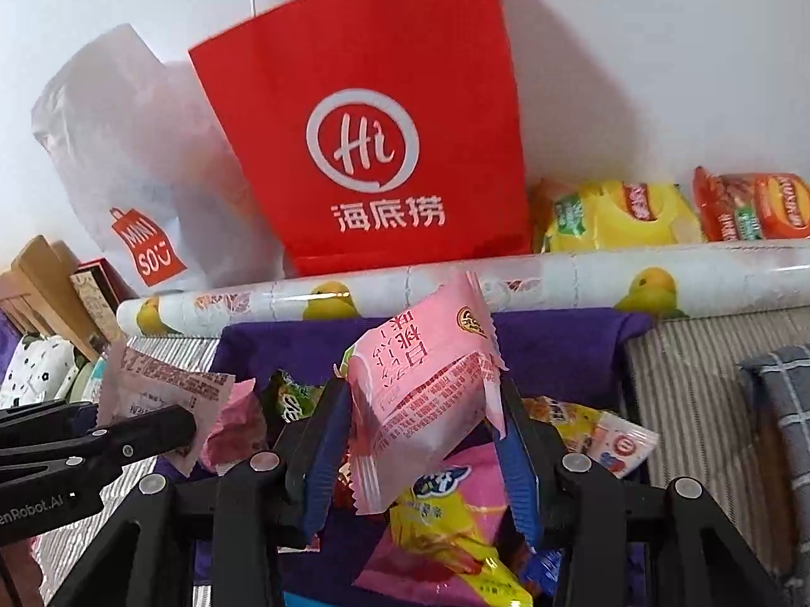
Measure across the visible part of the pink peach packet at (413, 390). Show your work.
True size ≈ 4.9 cm
Edge pixels: (375, 328), (451, 450)
Size in the image = sqrt((451 - 375)^2 + (450 - 328)^2) = 144 px
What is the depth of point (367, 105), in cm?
24.0
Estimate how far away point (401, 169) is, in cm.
27.3
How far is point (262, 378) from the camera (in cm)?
31.5
